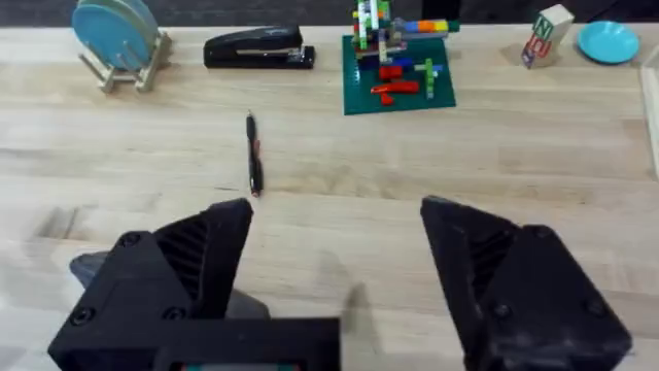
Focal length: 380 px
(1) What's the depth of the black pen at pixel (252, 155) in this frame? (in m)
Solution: The black pen at pixel (252, 155) sits about 0.533m away.
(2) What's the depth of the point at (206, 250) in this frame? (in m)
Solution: The point at (206, 250) sits about 0.144m away.
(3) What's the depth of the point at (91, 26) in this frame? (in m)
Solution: The point at (91, 26) sits about 0.571m away.
